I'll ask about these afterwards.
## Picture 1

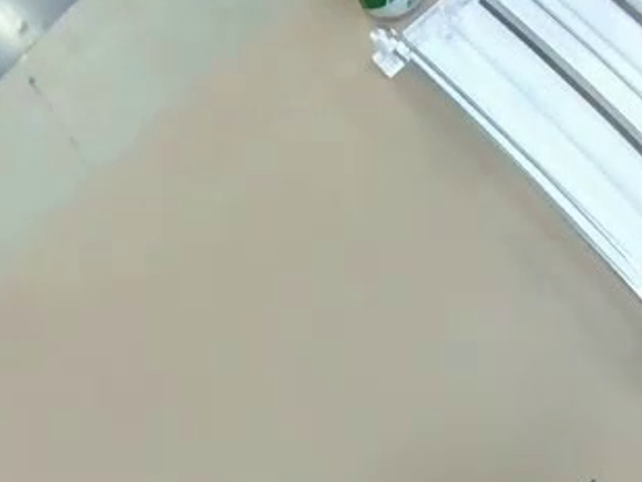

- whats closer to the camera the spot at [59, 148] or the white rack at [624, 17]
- the white rack at [624, 17]
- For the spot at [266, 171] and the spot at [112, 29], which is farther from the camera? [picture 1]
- the spot at [112, 29]
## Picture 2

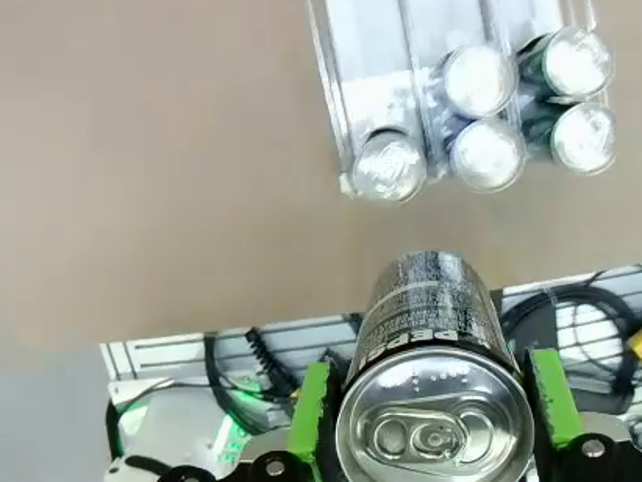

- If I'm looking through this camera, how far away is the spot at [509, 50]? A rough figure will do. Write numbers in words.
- forty-eight centimetres
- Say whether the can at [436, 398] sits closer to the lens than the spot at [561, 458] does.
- no
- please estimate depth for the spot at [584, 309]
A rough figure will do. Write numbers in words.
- sixty-nine centimetres
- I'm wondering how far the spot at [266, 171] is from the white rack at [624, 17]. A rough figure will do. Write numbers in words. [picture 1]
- twenty-nine centimetres
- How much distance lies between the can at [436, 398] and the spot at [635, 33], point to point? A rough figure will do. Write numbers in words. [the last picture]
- fifty centimetres
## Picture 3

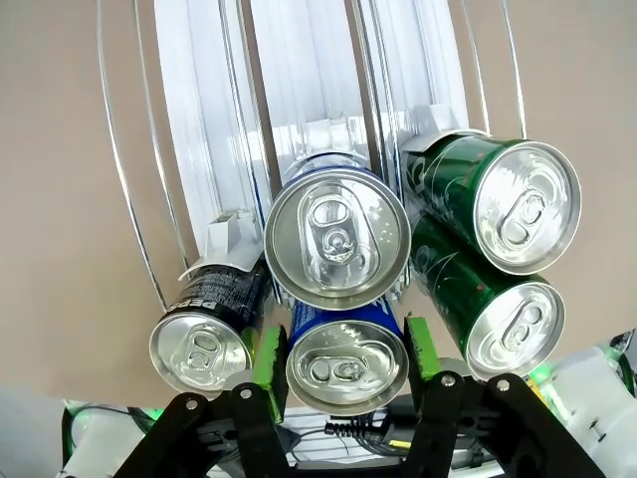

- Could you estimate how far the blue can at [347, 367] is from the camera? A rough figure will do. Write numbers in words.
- thirteen centimetres
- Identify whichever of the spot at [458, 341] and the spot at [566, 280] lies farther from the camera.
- the spot at [566, 280]
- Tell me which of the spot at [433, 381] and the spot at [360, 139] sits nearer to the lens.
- the spot at [433, 381]
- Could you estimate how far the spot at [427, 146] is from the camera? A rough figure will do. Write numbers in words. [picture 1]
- fifty-two centimetres
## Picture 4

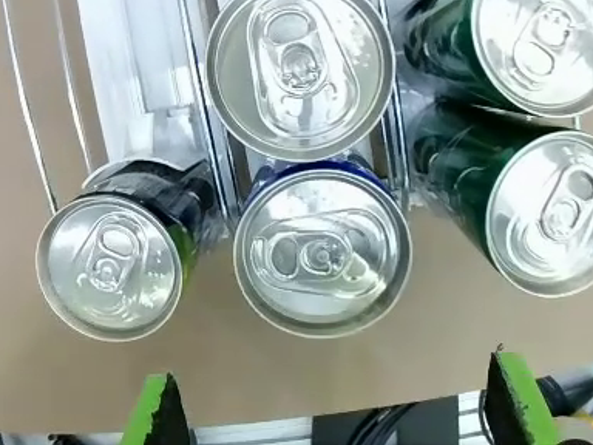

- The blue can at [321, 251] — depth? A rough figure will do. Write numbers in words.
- sixteen centimetres
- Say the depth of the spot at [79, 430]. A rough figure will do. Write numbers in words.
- thirty-five centimetres
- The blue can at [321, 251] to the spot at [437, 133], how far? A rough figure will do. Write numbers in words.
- eleven centimetres
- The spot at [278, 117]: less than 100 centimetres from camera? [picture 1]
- yes
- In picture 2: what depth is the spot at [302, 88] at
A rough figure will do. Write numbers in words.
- fifty-three centimetres
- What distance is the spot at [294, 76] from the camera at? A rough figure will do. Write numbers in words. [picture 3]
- twenty-three centimetres
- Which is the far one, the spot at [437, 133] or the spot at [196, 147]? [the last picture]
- the spot at [196, 147]
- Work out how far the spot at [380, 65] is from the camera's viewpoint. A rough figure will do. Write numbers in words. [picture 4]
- fifteen centimetres
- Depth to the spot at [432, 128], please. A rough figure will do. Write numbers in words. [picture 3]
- twenty-two centimetres
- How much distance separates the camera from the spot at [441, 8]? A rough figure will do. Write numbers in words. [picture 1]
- fifty-three centimetres
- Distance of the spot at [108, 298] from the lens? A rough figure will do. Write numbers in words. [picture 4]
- eighteen centimetres
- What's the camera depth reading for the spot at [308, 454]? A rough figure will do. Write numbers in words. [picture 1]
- fifty centimetres
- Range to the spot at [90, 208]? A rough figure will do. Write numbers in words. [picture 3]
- twenty-seven centimetres
